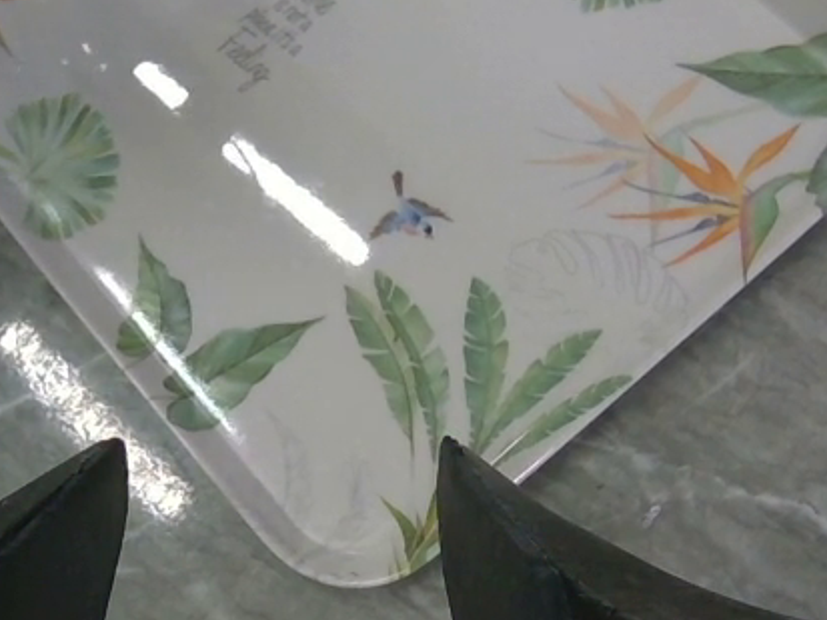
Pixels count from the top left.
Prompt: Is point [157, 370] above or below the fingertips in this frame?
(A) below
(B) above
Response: B

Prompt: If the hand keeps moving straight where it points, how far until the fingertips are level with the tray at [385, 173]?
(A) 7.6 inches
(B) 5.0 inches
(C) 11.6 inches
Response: A

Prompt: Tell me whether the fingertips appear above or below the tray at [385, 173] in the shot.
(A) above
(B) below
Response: B

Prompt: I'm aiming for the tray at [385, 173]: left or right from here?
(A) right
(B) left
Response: A

